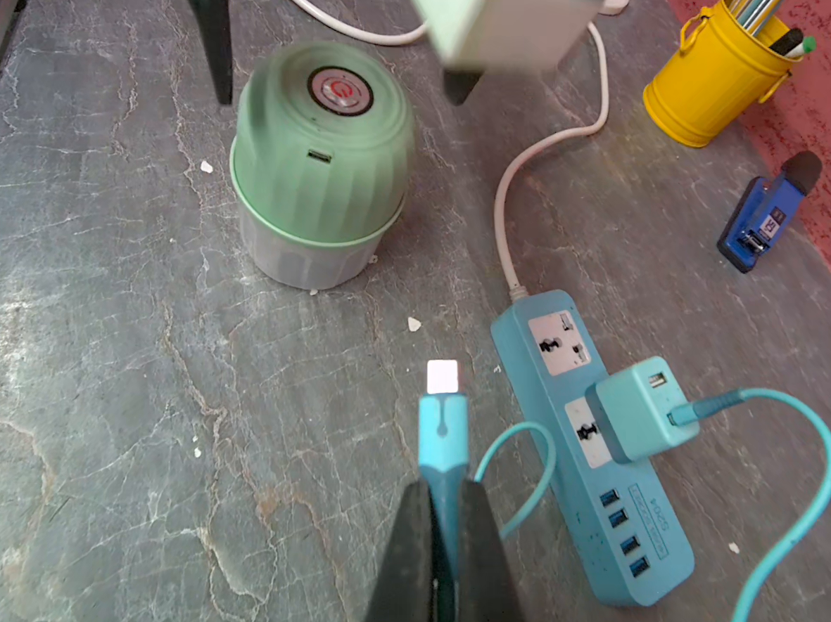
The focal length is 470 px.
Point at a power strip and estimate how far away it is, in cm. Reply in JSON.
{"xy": [586, 513], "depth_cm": 25.2}
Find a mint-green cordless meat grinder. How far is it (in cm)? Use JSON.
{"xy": [323, 176], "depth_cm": 20.1}
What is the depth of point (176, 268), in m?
0.26
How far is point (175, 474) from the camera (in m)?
0.21
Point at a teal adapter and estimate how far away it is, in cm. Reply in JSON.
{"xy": [640, 410], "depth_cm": 24.0}
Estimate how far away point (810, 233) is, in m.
0.54
